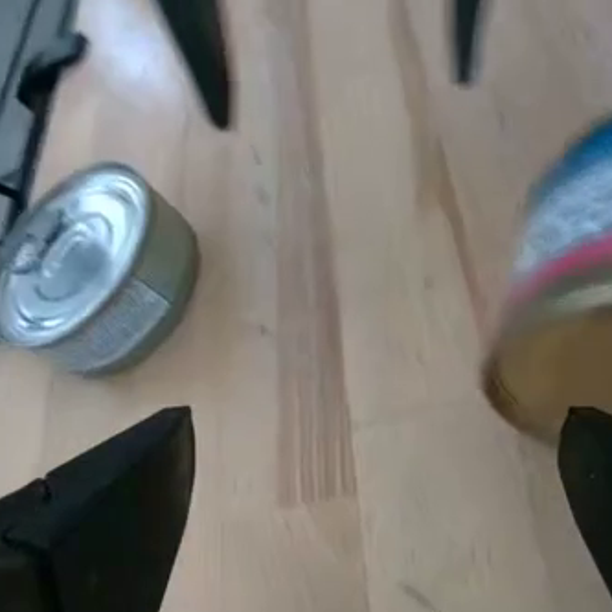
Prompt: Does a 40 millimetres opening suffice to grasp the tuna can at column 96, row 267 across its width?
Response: nope

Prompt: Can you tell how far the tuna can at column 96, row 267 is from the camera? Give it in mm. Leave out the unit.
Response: 221

